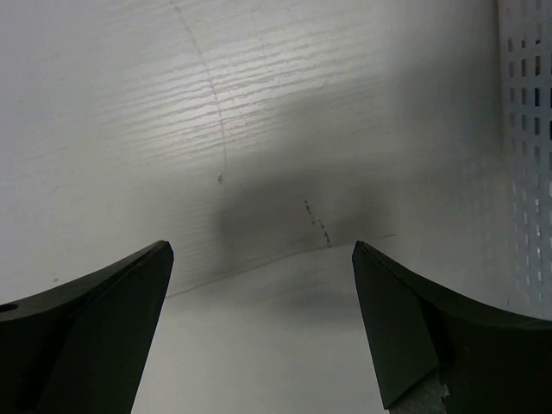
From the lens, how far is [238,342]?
213mm

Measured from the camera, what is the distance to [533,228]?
154 millimetres

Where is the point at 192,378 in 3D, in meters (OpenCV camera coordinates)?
(-0.055, 0.110, 0.222)

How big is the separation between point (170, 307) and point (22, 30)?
0.165 m

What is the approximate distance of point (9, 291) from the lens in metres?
0.209

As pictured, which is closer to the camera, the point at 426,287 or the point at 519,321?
the point at 519,321

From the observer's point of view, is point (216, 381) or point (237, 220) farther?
point (216, 381)

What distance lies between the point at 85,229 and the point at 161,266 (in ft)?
0.289

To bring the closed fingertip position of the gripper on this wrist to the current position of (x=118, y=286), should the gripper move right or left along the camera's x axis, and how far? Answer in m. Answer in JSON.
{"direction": "left", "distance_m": 0.040}

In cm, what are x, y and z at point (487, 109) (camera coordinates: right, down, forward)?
(10.5, -5.1, 16.7)

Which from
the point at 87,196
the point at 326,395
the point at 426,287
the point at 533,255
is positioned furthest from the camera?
the point at 326,395

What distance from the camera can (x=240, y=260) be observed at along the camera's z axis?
0.196 m

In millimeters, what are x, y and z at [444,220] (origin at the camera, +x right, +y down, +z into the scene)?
(92, 4, 184)

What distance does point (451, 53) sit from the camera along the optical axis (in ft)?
0.524

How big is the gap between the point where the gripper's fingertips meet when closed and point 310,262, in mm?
54

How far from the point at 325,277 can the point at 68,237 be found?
0.153m

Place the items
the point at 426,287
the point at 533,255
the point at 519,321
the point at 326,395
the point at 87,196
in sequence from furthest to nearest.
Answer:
the point at 326,395 > the point at 87,196 > the point at 533,255 > the point at 426,287 > the point at 519,321

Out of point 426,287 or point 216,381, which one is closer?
point 426,287

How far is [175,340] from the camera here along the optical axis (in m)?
0.214

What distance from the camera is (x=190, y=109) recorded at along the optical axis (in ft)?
0.567

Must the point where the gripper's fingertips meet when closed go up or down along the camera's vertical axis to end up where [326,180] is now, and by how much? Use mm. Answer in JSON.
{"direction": "up", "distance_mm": 33}

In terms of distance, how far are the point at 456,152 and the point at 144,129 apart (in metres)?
0.163

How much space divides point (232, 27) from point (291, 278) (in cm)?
13.6

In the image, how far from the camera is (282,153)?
17.7 cm

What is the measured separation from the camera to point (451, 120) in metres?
0.169

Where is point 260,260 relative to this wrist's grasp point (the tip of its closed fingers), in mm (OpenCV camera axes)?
(-3, 12, 47)

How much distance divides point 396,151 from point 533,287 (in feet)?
0.364
